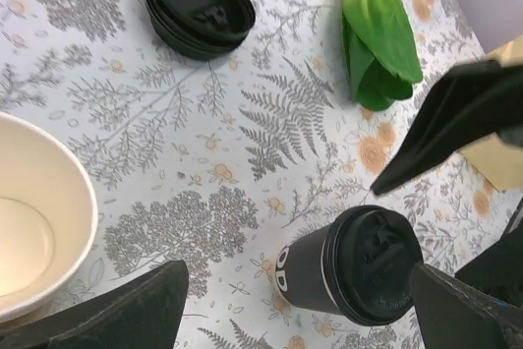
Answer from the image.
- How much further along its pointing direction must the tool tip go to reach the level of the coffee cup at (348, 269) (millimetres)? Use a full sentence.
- The forward distance from the fingertips along the tool axis to the coffee cup at (348, 269) is 62 millimetres.
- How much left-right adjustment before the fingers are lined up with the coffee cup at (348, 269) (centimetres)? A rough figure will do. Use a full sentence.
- The left/right gap between the gripper fingers and the coffee cup at (348, 269) measures 3 centimetres to the right.
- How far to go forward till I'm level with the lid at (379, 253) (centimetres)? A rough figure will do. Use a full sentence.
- Moving straight along its axis, the tool tip reaches the level of the lid at (379, 253) after 8 centimetres.
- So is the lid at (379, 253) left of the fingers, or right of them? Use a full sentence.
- Relative to my fingers, the lid at (379, 253) is on my right.
